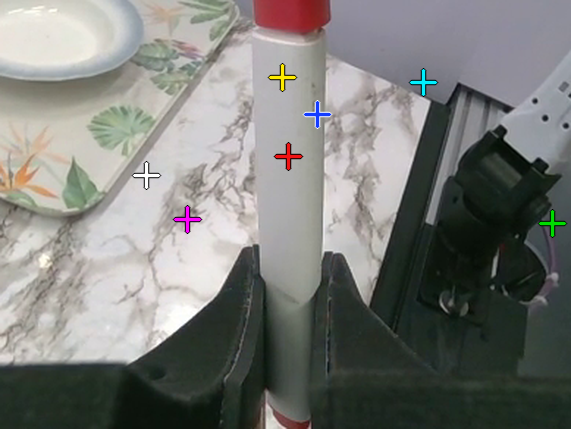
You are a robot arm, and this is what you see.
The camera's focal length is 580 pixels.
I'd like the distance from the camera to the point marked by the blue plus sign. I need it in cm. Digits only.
9.7
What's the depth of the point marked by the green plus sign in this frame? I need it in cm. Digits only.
68.1
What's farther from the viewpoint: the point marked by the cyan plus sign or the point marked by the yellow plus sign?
point marked by the cyan plus sign
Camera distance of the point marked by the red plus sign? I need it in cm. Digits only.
9.9
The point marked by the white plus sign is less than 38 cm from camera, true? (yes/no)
No
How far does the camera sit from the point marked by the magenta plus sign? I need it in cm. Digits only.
55.0
